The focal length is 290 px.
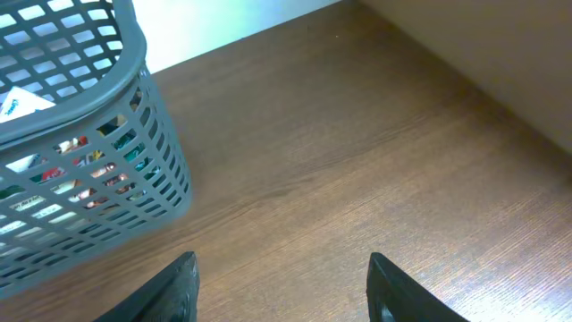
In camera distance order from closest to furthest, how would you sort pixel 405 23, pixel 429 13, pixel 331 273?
pixel 331 273, pixel 429 13, pixel 405 23

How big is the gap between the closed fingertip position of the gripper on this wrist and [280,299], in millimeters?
323

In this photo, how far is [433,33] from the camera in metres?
0.602

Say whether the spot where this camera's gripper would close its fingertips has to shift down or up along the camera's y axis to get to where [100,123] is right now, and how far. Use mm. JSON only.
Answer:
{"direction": "up", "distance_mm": 65}

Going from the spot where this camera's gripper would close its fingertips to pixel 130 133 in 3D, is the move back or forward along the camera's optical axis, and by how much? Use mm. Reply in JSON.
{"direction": "forward", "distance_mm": 187}

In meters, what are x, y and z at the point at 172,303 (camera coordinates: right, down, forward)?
(-0.028, 0.036, 0.073)

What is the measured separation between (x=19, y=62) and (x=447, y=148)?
66.4 cm

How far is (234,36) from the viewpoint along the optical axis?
69.0 cm

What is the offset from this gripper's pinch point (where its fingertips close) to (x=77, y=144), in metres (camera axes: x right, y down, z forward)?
(-0.176, -0.048, 0.150)

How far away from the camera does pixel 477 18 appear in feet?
1.669

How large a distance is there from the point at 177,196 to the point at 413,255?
1.105ft

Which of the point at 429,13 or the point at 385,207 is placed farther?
the point at 429,13

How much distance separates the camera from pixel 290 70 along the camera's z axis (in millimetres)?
625

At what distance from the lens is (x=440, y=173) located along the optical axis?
463mm

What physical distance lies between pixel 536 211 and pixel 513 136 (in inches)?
5.44

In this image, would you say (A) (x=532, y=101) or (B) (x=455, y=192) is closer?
(B) (x=455, y=192)

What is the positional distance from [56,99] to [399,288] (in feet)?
1.874

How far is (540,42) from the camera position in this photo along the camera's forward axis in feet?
1.449

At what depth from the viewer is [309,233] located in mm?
426

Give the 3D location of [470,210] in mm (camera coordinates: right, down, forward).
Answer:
(277, 74, 426)

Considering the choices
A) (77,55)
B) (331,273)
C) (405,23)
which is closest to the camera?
(331,273)

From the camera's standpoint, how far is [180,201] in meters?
0.422

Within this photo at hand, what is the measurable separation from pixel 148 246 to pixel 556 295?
1.801ft

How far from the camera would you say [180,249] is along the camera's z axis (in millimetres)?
430

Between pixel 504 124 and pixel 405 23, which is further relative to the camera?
pixel 405 23

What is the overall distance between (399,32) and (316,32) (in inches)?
7.55

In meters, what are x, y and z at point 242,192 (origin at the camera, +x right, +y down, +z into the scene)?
(-0.066, 0.053, 0.472)
